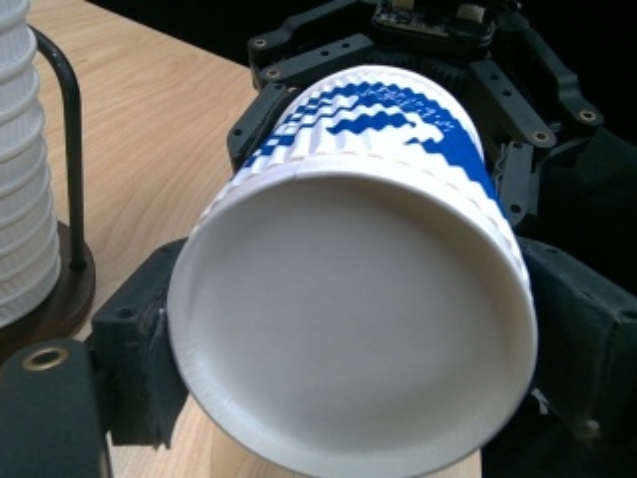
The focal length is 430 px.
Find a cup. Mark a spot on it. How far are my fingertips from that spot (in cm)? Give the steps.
Where the fingertips would meet: pixel (343, 267), depth: about 11.4 cm
Cup: pixel (351, 313), depth: about 7.1 cm
Ahead = object depth - fingertip depth = 7.1 - 11.4 = -4.3 cm
Right of the fingertips: about -0.2 cm
Down from the fingertips: about 0.5 cm
Distance = sqrt(ahead^2 + right^2 + down^2) = sqrt((-4.3)^2 + (-0.2)^2 + 0.5^2) = 4.3 cm
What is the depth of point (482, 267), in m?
0.065
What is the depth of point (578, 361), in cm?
7.1
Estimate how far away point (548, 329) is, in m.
0.079
